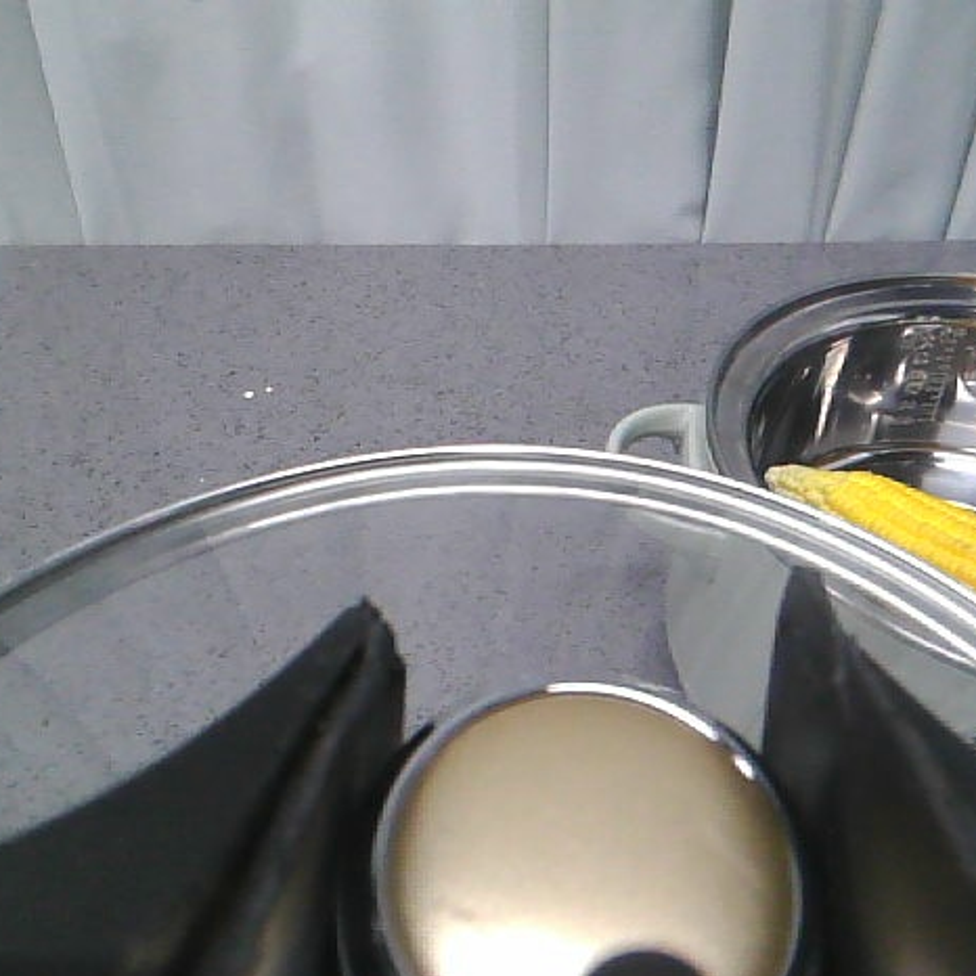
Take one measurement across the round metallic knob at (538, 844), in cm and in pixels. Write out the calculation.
True size: about 3.9 cm
Endpoints: (375, 844), (794, 844)
Size in pixels = 794 - 375 = 419 px
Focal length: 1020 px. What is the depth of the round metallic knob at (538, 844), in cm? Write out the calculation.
Distance = focal length * true size / size in pixels = 1020 * 3.9 / 419 = 9.5 cm
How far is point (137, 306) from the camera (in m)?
0.66
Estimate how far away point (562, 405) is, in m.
0.60
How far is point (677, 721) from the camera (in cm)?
10.5
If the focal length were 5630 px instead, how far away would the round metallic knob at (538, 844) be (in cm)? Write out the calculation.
Distance = focal length * true size / size in pixels = 5630 * 3.9 / 419 = 52.4 cm
